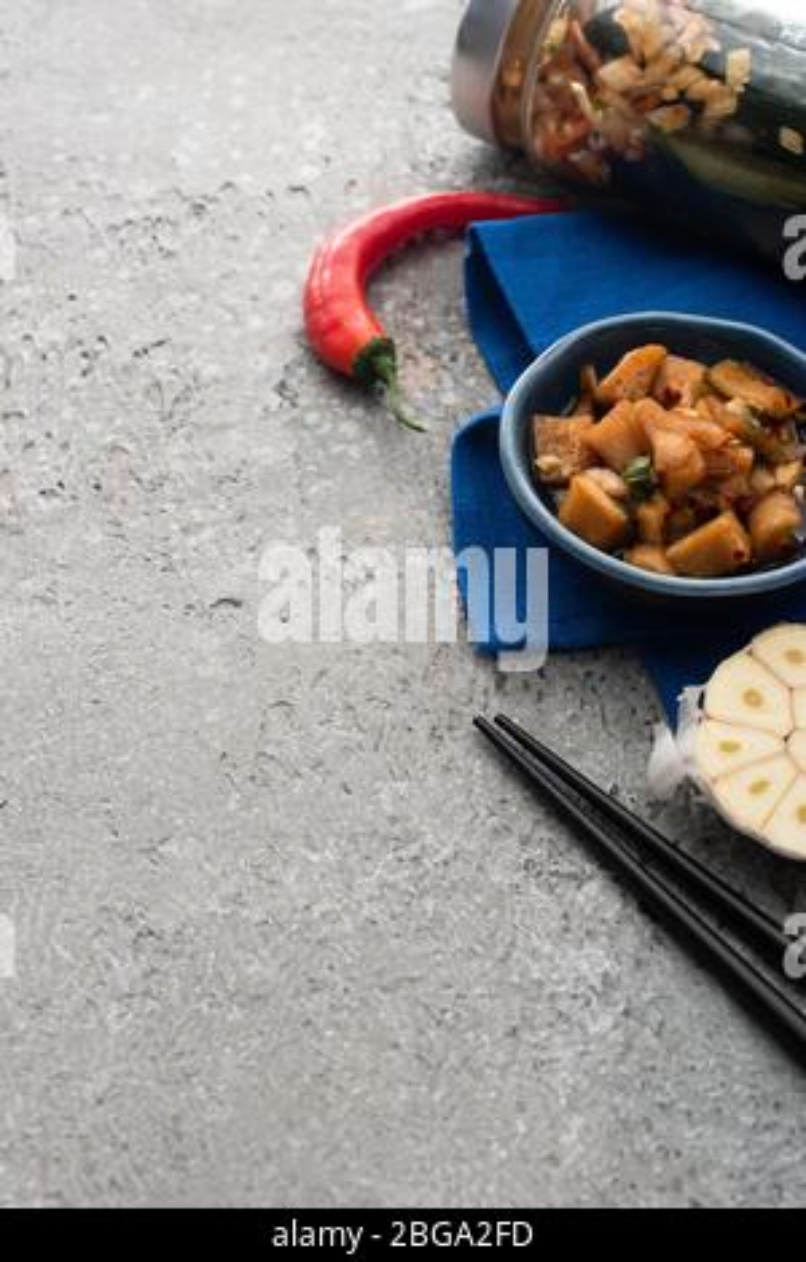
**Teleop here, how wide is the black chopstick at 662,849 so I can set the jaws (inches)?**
0.3

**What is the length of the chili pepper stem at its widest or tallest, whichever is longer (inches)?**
1.1

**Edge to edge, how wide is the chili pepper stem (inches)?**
0.3

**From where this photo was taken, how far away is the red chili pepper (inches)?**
28.6

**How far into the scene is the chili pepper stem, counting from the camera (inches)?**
27.7

